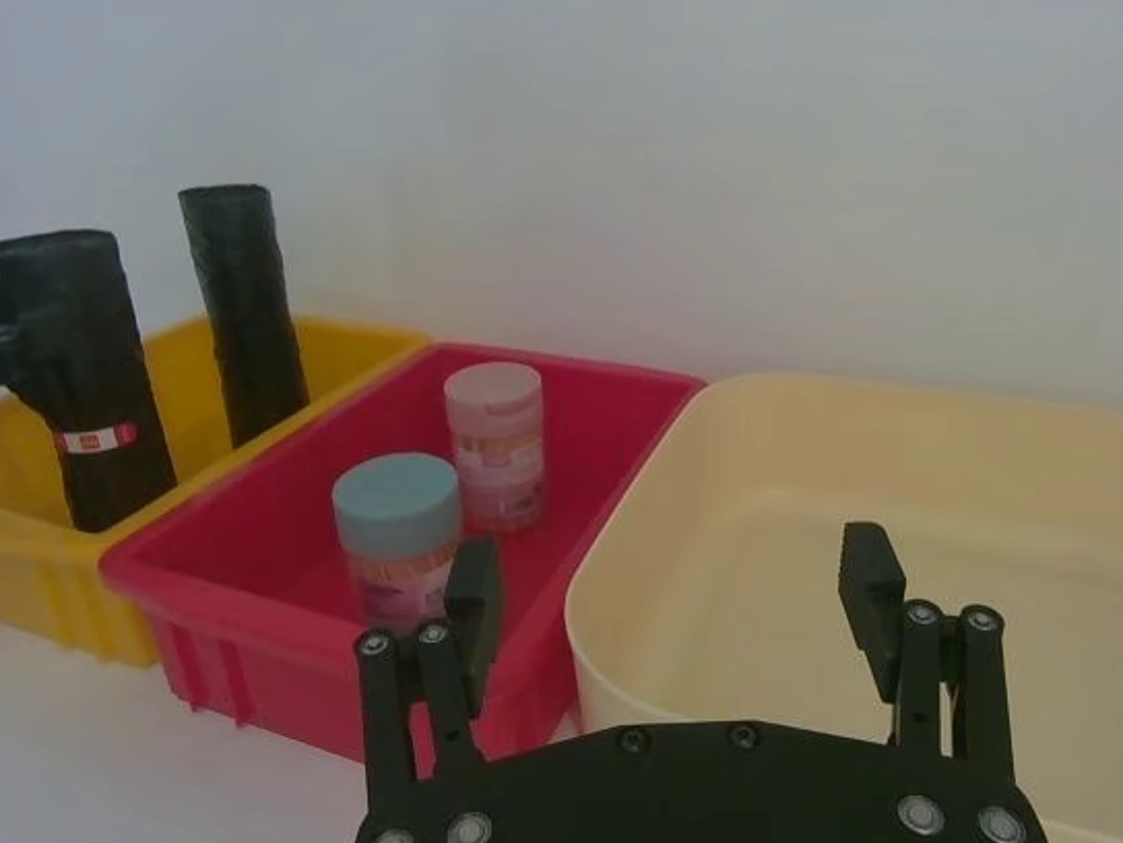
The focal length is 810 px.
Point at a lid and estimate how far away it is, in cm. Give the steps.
Location: (399, 501)
Edges: (334, 515), (457, 497)
Size in the image = √((457 − 334)² + (515 − 497)²) = 124 px
True size ≈ 4.6 cm
Depth = focal length × true size ÷ size in the image = 810 × 4.6 ÷ 124 = 30.0 cm
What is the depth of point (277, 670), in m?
0.291
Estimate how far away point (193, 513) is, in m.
0.329
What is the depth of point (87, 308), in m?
0.342
